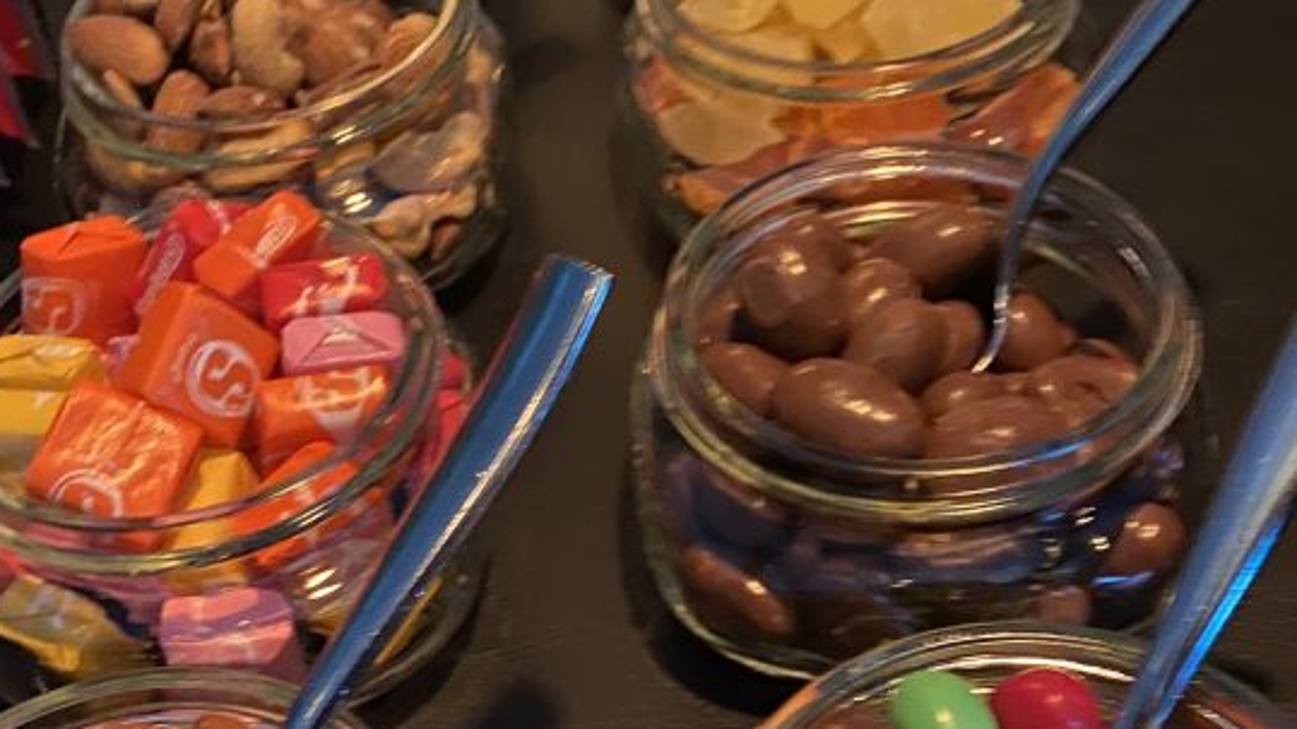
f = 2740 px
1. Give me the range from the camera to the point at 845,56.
About 46.4cm.
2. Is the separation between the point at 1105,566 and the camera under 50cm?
Yes.
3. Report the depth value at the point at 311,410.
About 41.7cm.
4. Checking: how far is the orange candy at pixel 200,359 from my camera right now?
About 41.9cm.
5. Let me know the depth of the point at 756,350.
About 41.8cm.
